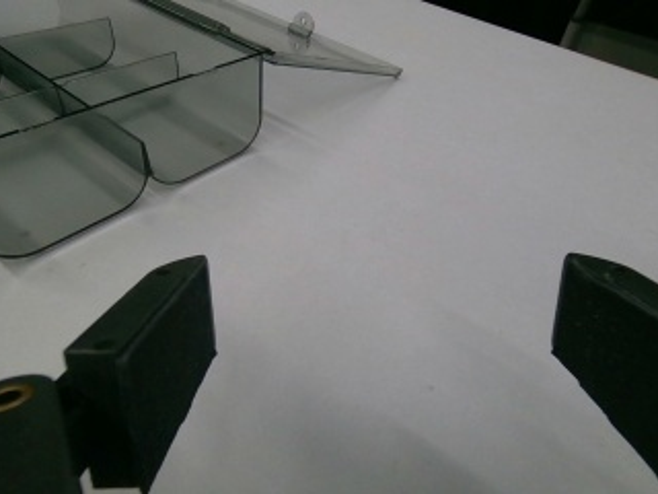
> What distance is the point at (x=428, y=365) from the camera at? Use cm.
14 cm
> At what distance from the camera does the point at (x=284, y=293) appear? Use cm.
15 cm
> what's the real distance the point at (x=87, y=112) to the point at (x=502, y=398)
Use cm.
16 cm
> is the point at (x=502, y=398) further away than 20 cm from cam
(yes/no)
no
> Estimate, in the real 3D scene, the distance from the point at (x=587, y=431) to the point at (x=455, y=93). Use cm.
22 cm
